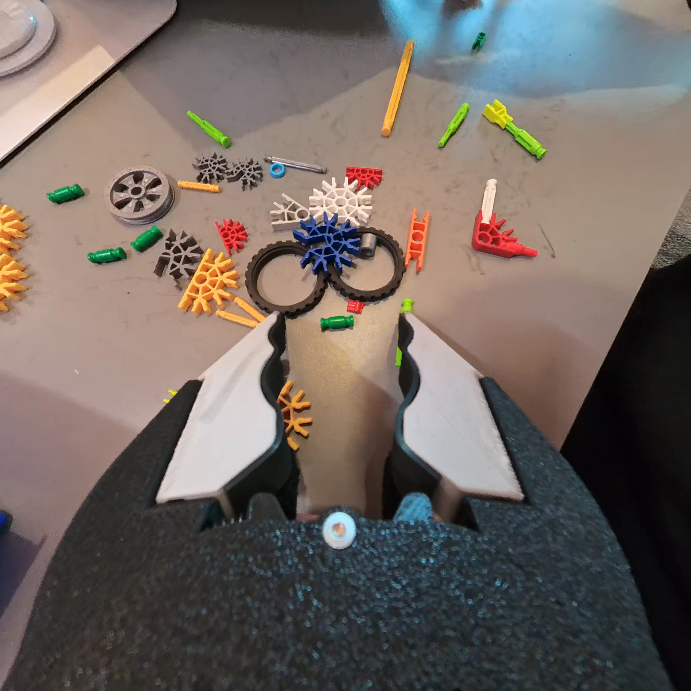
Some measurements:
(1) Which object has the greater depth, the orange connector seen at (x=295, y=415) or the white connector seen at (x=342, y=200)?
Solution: Looks like the white connector.
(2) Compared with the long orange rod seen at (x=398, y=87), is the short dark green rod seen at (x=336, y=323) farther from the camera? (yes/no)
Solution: no
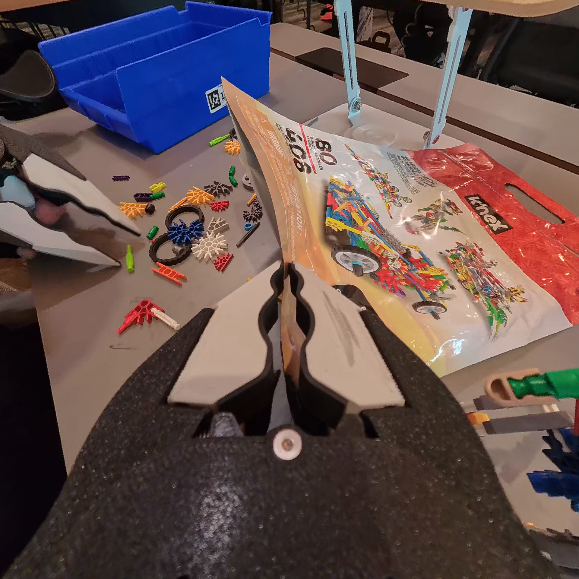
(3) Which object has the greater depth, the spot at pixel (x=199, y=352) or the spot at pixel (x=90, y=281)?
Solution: Looks like the spot at pixel (x=90, y=281).
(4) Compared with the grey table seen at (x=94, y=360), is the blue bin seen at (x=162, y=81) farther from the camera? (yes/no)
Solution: yes
